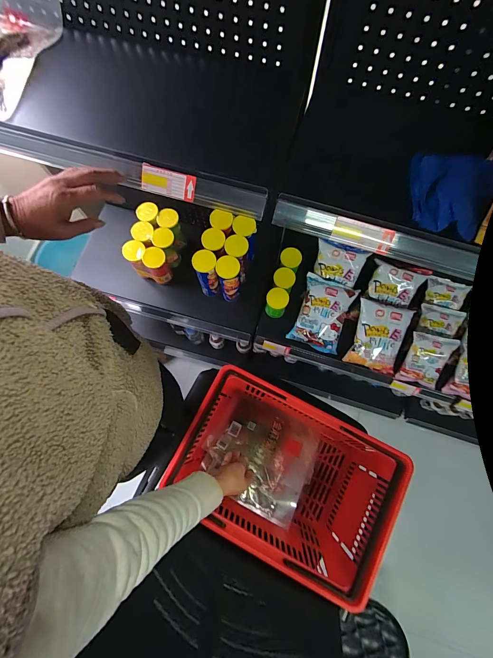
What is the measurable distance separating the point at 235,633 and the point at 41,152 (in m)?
0.947

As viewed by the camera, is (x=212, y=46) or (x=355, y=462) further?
(x=355, y=462)

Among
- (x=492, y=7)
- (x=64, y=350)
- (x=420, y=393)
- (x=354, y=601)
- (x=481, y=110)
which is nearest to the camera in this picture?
(x=64, y=350)

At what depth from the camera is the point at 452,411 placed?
3.831 ft

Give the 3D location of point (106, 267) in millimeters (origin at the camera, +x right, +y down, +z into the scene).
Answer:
(-482, -210, 1041)

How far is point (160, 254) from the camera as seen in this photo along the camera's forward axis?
924 mm

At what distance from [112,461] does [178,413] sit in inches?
17.03

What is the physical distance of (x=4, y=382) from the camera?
0.203 m

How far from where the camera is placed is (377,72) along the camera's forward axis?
0.493 metres

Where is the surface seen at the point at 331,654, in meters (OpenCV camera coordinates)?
(0.160, 0.612, 0.569)

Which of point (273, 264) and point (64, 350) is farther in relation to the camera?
point (273, 264)

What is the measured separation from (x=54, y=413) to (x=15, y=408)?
0.103 ft

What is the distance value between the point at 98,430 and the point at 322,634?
0.664 meters

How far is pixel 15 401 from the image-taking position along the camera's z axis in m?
0.210

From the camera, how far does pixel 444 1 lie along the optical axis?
396 mm

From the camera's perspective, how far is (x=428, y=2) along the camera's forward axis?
0.401 meters

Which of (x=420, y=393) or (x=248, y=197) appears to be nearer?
(x=248, y=197)

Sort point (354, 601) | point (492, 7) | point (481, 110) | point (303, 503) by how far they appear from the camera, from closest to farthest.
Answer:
point (492, 7)
point (481, 110)
point (354, 601)
point (303, 503)

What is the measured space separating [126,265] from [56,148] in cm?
57.2

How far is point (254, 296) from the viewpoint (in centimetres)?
106.5

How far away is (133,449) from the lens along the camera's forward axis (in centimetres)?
44.5

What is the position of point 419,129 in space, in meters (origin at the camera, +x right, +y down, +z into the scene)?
(0.315, -0.363, 0.551)

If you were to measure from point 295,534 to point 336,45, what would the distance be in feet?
3.250
